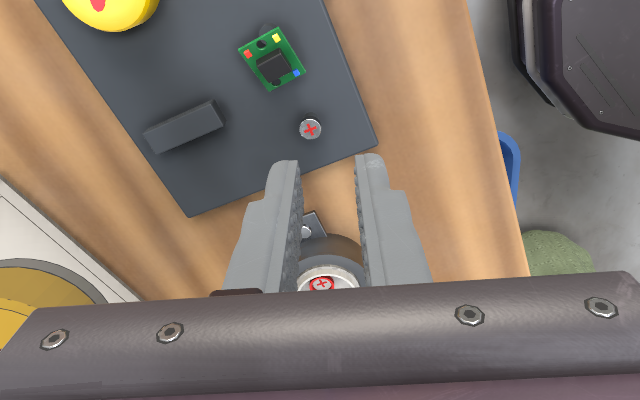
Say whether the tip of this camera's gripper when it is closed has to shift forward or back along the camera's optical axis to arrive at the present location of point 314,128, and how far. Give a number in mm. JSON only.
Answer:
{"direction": "forward", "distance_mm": 58}

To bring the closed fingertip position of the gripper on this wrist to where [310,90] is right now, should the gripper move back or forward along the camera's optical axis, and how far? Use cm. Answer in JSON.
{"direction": "forward", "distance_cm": 6.2}

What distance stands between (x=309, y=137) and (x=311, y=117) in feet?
0.035

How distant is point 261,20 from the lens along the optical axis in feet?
0.684

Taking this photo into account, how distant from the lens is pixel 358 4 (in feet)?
0.685

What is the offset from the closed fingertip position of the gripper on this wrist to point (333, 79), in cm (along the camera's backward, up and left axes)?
(-5.9, 5.6, -0.4)

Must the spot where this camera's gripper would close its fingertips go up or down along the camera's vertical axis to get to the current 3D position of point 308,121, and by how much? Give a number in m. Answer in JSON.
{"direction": "up", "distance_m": 0.033}

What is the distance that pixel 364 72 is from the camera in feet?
0.741

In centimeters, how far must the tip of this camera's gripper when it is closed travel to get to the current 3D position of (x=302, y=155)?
8.5

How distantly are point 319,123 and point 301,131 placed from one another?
0.034ft

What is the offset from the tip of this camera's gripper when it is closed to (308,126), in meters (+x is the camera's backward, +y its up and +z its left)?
(-0.058, 0.031, 0.009)

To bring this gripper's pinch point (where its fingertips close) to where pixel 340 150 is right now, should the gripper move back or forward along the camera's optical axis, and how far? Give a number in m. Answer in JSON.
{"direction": "forward", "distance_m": 0.080}

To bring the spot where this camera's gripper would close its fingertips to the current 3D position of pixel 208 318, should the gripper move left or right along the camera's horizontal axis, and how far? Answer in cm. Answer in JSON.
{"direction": "left", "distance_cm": 2.3}

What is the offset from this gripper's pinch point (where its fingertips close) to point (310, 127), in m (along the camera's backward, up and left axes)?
(-0.058, 0.030, 0.008)

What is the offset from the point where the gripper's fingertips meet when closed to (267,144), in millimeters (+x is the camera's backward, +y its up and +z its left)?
(-79, 24, 33)

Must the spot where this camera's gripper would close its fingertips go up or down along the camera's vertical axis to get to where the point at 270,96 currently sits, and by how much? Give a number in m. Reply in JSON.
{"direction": "up", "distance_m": 0.048}

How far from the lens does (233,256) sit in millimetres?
110

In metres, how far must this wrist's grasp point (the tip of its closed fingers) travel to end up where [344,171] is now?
0.094

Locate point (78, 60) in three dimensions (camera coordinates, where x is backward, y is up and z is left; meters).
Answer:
(-0.219, 0.073, 0.126)
